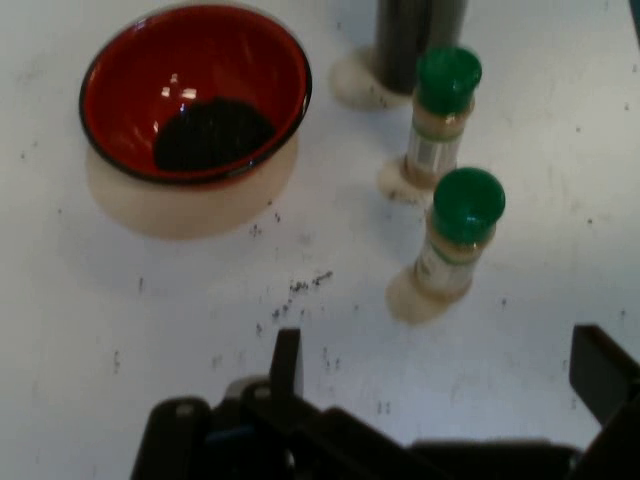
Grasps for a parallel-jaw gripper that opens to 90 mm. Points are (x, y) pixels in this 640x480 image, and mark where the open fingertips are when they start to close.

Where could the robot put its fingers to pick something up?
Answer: [[410, 207], [514, 238]]

